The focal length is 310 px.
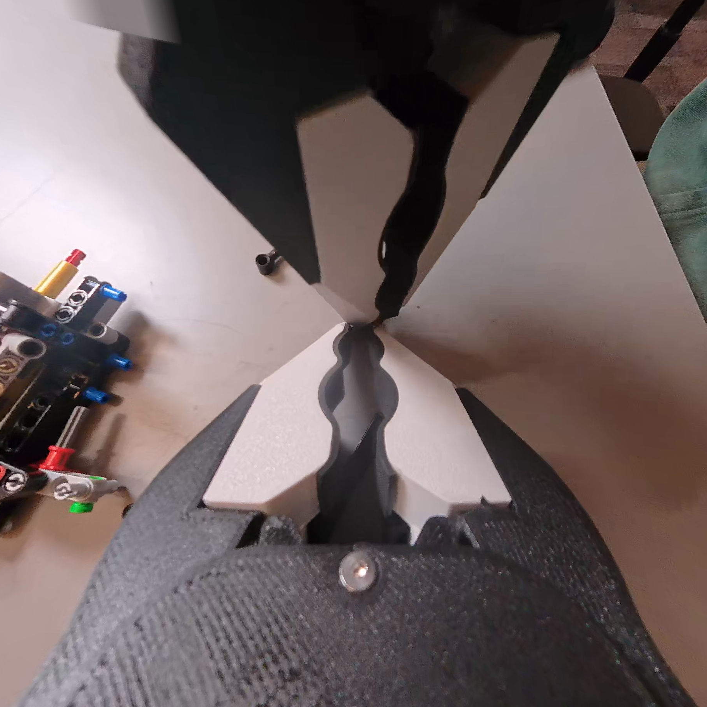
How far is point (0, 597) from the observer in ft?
0.384

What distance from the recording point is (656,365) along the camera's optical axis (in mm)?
160

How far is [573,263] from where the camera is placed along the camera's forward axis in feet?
0.577

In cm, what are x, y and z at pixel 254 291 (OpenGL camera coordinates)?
(-5.0, 3.1, -16.0)

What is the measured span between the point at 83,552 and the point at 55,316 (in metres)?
0.093

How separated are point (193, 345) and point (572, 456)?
0.186 m

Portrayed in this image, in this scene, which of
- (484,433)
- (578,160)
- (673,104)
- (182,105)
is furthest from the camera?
(673,104)

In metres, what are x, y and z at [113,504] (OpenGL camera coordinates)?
(-0.097, -0.061, -0.128)

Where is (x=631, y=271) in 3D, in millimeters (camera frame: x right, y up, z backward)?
(161, 47, -176)

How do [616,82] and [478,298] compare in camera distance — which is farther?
[616,82]

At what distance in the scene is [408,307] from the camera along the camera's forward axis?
16.2 centimetres

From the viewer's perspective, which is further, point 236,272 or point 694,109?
point 694,109

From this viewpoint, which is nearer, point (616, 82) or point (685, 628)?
point (685, 628)

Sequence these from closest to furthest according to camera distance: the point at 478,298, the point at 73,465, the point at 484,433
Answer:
1. the point at 484,433
2. the point at 73,465
3. the point at 478,298

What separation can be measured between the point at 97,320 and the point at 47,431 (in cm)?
4.8

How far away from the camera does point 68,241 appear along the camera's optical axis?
0.533 ft

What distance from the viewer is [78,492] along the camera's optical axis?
0.358 feet

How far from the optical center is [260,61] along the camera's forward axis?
38mm

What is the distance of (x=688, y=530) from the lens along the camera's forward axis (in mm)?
136

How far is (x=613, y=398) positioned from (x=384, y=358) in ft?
0.426

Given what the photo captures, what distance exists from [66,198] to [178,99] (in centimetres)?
19.4

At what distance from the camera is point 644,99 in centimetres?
32.1

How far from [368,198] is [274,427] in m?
0.059
